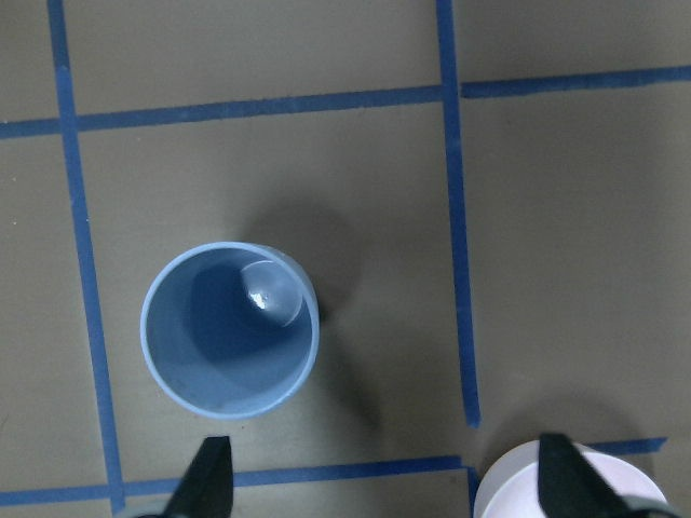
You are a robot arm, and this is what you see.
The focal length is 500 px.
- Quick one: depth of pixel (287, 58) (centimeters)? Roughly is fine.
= 31
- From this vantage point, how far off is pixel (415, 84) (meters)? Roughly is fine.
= 0.31
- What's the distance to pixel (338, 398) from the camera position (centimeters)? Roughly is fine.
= 32
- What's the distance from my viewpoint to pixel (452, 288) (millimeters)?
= 318
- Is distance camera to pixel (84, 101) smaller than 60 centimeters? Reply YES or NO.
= YES
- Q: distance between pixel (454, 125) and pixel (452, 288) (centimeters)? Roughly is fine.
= 10
